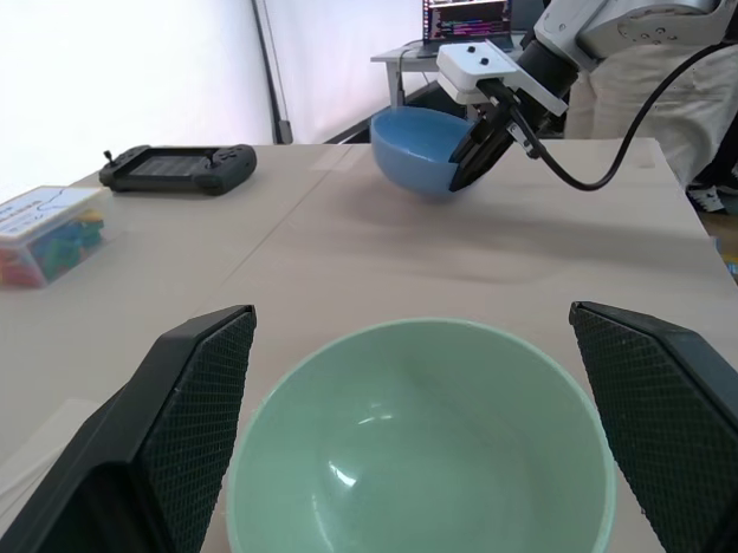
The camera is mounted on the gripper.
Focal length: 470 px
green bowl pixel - (x=420, y=449)
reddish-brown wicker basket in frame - no
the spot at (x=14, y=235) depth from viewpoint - 45 cm
